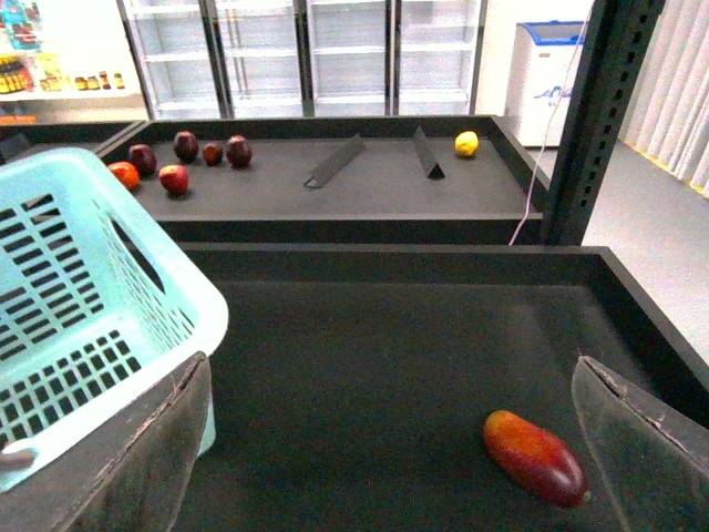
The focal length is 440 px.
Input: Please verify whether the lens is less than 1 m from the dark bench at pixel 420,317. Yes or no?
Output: Yes
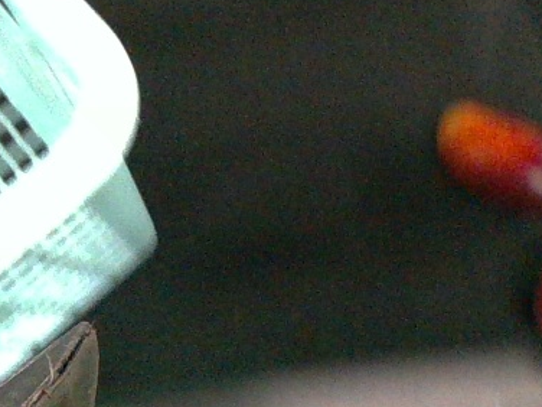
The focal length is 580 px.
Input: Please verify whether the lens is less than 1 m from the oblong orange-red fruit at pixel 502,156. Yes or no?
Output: Yes
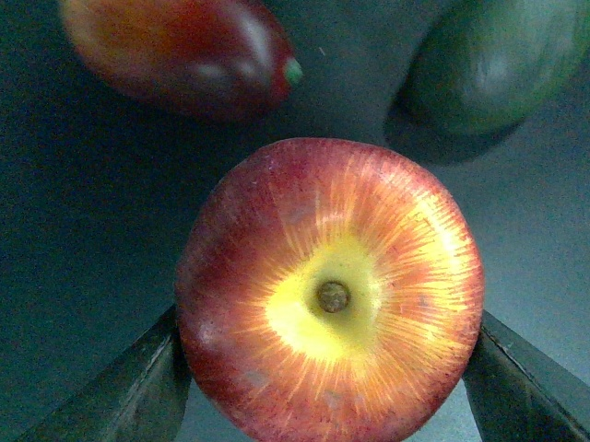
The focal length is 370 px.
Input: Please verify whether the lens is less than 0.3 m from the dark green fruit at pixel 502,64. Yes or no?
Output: Yes
